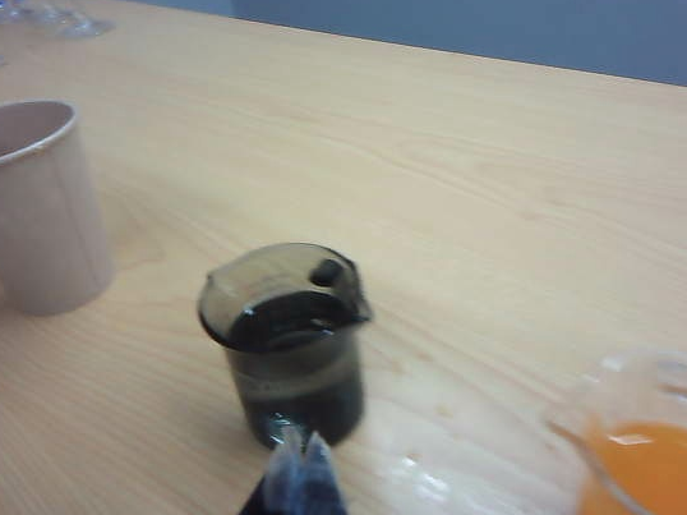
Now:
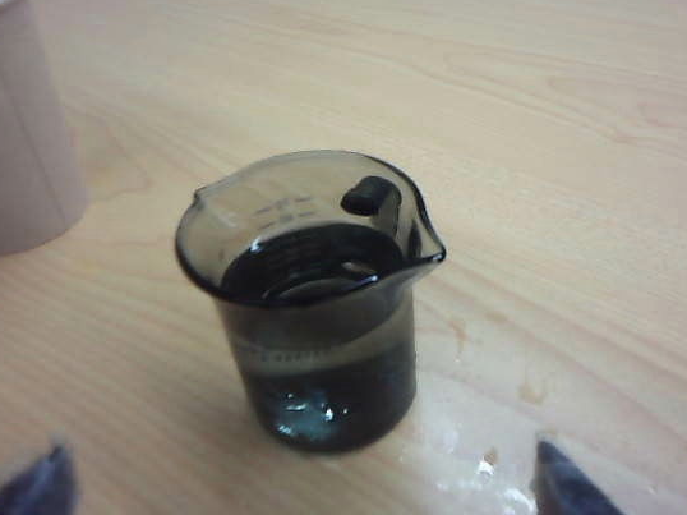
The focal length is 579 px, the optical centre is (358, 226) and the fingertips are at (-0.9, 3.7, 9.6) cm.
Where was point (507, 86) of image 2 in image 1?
[446, 170]
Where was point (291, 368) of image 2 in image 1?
[276, 395]
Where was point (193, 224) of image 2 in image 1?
[207, 295]
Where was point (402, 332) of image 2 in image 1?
[351, 368]
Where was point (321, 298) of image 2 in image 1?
[295, 345]
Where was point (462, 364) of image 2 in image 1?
[399, 391]
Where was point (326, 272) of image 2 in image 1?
[299, 326]
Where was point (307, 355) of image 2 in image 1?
[286, 386]
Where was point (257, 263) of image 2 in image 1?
[251, 322]
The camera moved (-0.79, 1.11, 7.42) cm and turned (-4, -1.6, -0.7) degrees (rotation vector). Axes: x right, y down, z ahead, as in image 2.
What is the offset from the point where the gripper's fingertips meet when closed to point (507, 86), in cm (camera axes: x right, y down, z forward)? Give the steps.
In image 1: (446, 170)
Lens distortion: small
With the camera's turn undone = (446, 170) rotated by (4, 1.6, 0.7) degrees = (464, 130)
Parallax in y = 130 - 86 = 44 px
Pixels from centre = 130 - 226 = -96 px
Depth = (focal length × move down - pixels from centre × move ahead) / parallax = (579 × 1.11 - (-96) × 7.42) / 44 = (642.69 - (-712.32)) / 44 = 1355.01 / 44 = 30.8 cm
Right of the camera = (x - centre x) × depth / focal length = (507 - 358) × 30.8 / 579 = 7.9 cm
Down from the camera = (y - centre y) × depth / focal length = (86 - 226) × 30.8 / 579 = -7.4 cm
Offset = (right, down, depth) - fingertips = (7.9, -7.4, 30.8) - (-0.9, 3.7, 9.6) = (8.8, -11.1, 21.2) cm
Between the fingers? no
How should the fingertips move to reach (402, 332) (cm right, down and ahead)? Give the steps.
In image 1: (351, 368)
Lens distortion: small
With the camera's turn undone = (351, 368) rotated by (4, 1.6, 0.7) degrees = (366, 326)
Parallax in x = 366 - 402 = -36 px
Pixels from centre = 366 - 358 = 8 px
Depth = (focal length × move right - pixels from centre × move ahead) / parallax = (579 × (-0.79) - 8 × 7.42) / (-36) = (-457.41 - 59.36) / (-36) = -516.77 / (-36) = 14.4 cm
Right of the camera = (x - centre x) × depth / focal length = (402 - 358) × 14.4 / 579 = 1.1 cm
Down from the camera = (y - centre y) × depth / focal length = (332 - 226) × 14.4 / 579 = 2.6 cm
Offset = (right, down, depth) - fingertips = (1.1, 2.6, 14.4) - (-0.9, 3.7, 9.6) = (2.0, -1.1, 4.8) cm
Between the fingers? no
